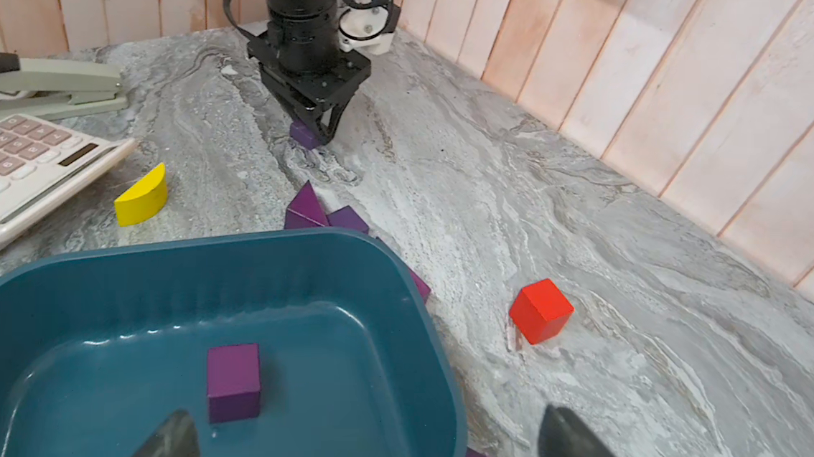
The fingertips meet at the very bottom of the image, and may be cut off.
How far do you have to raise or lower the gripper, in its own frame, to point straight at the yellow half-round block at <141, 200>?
10.7cm down
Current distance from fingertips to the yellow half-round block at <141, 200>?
34.1cm
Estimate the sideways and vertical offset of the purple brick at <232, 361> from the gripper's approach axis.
8.5cm left, 13.7cm down
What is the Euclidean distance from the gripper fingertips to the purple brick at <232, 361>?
21.5cm
